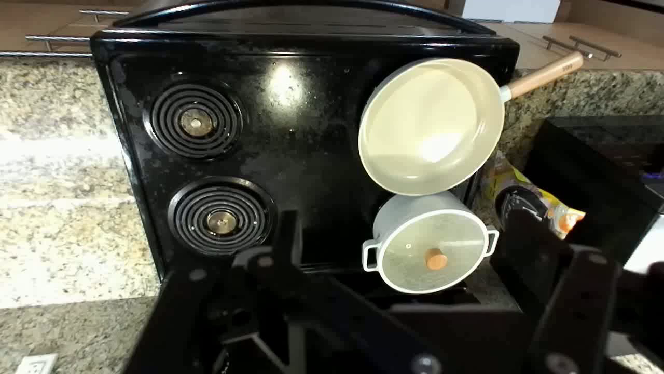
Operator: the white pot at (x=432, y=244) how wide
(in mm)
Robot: Roughly 260 mm.
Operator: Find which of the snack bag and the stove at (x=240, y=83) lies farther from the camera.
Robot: The snack bag.
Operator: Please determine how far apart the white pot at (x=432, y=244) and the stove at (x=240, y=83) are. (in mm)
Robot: Roughly 529 mm.
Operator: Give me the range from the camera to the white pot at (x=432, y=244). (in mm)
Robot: Roughly 856 mm.
